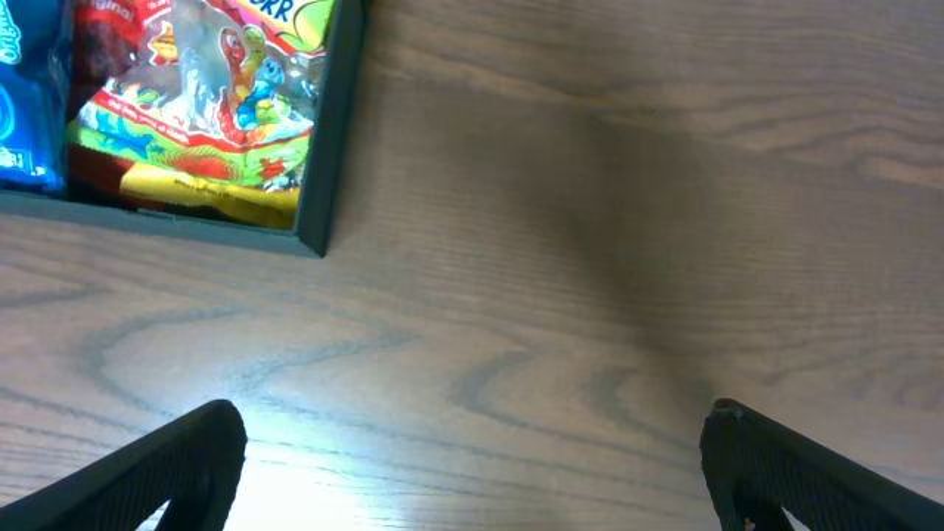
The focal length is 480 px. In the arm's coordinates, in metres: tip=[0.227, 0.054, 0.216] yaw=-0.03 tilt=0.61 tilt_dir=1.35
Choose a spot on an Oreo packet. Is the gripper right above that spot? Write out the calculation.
Oreo packet: at (24, 89)
Spot straight below the gripper: (422, 373)
Gap right in the picture ≈ -0.198 m
Gap up in the picture ≈ 0.138 m
Picture right, in the arm's axes = (cos(yaw), sin(yaw)) = (cos(-0.03), sin(-0.03)) = (1.000, -0.030)
Picture up, in the arm's axes = (-sin(yaw), cos(yaw)) = (0.030, 1.000)
Move = gap right · picture right + gap up · picture up = -0.198 · (1.000, -0.030) + 0.138 · (0.030, 1.000) = (-0.194, 0.144) m
Target = tip + move = (0.227, 0.054) + (-0.194, 0.144) = (0.033, 0.198) m
Length of the move = √((-0.194)² + 0.144²) = 0.242 m
Lined up (within 0.02 m)? 0.242 ≥ 0.02, so no
